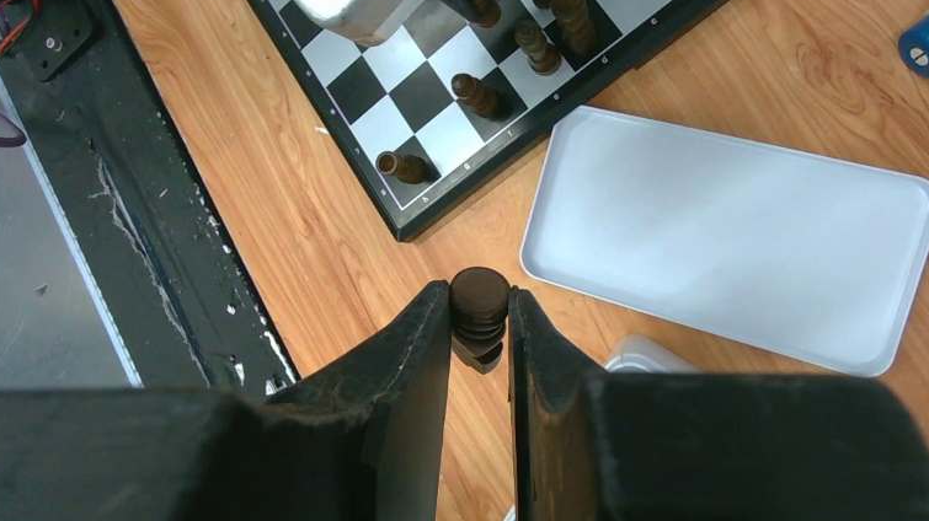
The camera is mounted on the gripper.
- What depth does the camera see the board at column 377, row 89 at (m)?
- About 0.322 m
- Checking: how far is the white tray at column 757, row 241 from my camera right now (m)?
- About 0.273 m
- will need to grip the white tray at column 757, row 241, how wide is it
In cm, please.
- About 10.2 cm
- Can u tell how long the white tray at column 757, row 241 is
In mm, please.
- About 192 mm
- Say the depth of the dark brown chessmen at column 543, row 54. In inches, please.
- About 10.5 in
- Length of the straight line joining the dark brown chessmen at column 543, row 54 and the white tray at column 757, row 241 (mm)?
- About 147 mm
